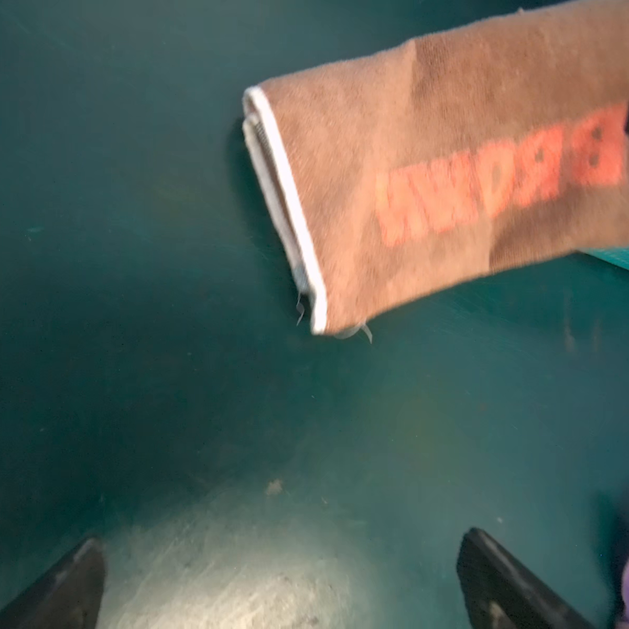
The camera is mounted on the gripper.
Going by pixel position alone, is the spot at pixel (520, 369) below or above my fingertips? Above
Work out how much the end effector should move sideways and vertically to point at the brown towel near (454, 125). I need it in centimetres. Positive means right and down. +9.5, -9.7
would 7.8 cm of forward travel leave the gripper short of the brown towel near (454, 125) Yes
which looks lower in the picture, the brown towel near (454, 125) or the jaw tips The jaw tips
